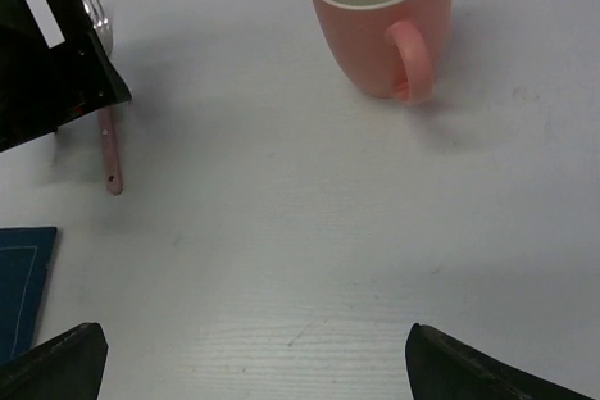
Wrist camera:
Does the fork @ x=107, y=130 lie closer than 0.8m to the tips of the claw? (Y/N)
Answer:
Y.
Is the cup positioned to the left or right of the gripper in this frame? Tell me briefly.
Answer:
Easy: right.
What forward distance along the tool axis separates the fingertips from the cup? Tell me briefly.
Answer:
0.194m more.
